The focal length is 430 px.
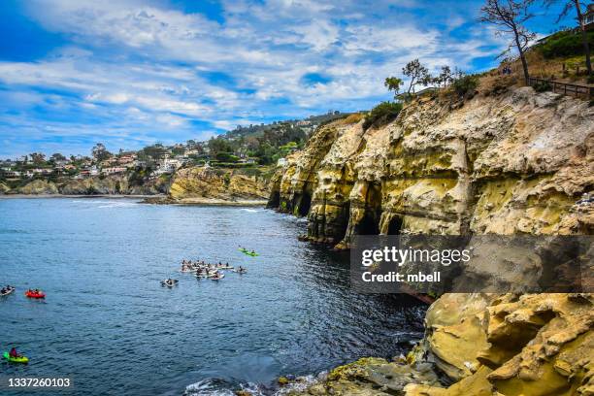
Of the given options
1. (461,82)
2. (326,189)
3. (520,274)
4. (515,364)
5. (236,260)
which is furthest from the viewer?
(326,189)

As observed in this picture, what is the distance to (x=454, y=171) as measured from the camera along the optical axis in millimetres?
40594

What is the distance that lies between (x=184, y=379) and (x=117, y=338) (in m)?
9.40

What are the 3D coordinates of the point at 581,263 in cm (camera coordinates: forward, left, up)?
(1886, -1248, -287)

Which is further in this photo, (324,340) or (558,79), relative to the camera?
(558,79)

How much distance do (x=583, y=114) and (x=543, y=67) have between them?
65.9ft

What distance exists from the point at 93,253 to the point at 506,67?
62.6 meters

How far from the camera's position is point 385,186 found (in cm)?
5672

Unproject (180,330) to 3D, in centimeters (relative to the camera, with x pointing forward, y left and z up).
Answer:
(3453, 938, -1063)

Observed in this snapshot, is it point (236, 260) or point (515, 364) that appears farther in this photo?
point (236, 260)

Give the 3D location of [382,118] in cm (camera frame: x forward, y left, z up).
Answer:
(7544, -1506, 1386)

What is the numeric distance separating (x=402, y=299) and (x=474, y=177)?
524 inches

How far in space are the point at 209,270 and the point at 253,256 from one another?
37.5 ft

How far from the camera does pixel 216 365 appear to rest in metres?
28.4

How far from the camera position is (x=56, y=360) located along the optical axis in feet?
95.1

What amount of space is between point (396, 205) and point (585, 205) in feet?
93.3

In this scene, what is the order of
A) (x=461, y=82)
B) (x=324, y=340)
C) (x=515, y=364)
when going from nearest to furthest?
(x=515, y=364) → (x=324, y=340) → (x=461, y=82)

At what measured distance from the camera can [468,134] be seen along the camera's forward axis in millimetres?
40531

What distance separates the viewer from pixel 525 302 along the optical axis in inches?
695

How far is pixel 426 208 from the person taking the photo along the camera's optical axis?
137ft

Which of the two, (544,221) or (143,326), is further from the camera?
(143,326)

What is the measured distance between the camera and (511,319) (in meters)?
16.3

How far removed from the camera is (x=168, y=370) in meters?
27.7
